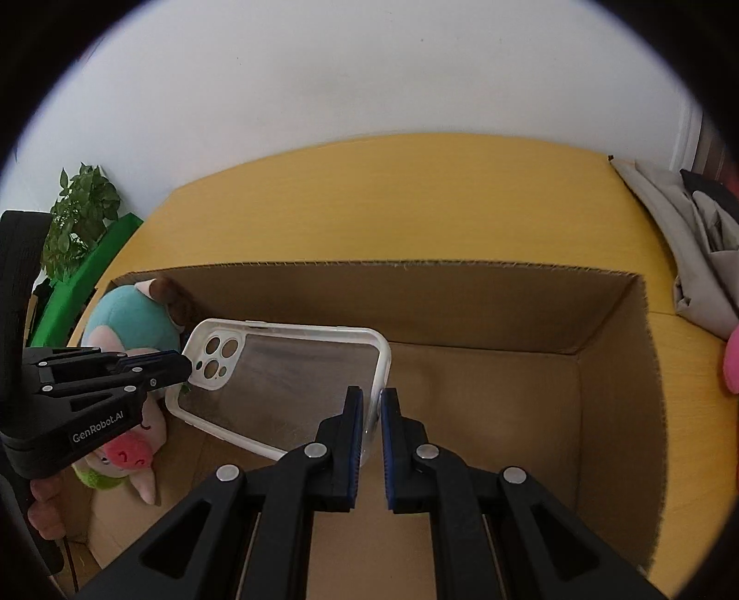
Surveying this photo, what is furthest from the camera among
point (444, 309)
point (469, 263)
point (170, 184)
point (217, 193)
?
point (170, 184)

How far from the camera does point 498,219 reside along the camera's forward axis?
0.851 ft

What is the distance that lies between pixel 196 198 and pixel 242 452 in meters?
0.582

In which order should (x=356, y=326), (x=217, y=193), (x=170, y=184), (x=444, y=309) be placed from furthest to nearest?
(x=170, y=184)
(x=217, y=193)
(x=356, y=326)
(x=444, y=309)

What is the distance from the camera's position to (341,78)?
0.375 m

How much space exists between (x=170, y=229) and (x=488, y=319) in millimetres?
578

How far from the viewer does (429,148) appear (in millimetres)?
393

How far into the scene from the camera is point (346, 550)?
119 millimetres

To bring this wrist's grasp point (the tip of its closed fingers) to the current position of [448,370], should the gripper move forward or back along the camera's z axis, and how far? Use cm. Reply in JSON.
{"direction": "forward", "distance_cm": 4.3}

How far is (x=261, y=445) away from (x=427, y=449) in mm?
92

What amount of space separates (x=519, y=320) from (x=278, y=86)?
0.584 metres

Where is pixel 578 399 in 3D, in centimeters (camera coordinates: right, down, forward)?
(13.1, 5.1, 14.0)

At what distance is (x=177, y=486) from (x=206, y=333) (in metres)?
0.125

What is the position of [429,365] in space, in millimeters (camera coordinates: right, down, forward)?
(36, 30, 176)

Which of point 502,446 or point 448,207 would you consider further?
point 448,207

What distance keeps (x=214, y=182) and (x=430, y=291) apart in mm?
639

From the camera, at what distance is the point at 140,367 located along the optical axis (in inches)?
5.14

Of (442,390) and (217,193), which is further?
(217,193)

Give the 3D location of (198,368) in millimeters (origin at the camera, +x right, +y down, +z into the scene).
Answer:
(-124, 35, 174)

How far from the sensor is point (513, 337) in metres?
0.163

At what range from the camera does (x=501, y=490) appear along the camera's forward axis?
0.196ft

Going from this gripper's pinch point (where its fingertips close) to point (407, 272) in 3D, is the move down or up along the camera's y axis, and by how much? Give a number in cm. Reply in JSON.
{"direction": "up", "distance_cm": 6.0}

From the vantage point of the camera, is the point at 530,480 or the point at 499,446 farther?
the point at 499,446

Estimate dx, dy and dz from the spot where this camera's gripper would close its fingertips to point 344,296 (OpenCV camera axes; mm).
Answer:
(-17, -50, 35)

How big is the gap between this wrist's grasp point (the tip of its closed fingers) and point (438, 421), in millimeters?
51

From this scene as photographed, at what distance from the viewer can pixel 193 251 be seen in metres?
0.352

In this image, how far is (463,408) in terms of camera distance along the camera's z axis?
0.156 m
